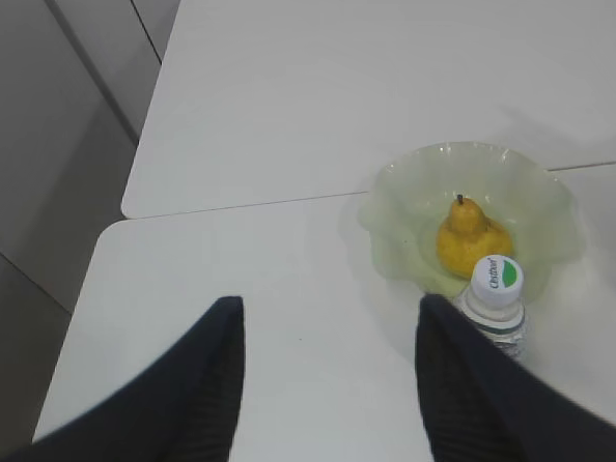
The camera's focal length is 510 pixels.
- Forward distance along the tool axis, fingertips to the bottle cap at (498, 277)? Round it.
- Something like 20 cm.
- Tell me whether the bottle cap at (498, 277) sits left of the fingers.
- nope
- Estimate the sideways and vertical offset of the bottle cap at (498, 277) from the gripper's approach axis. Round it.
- You'd move 11 cm right and 10 cm down.
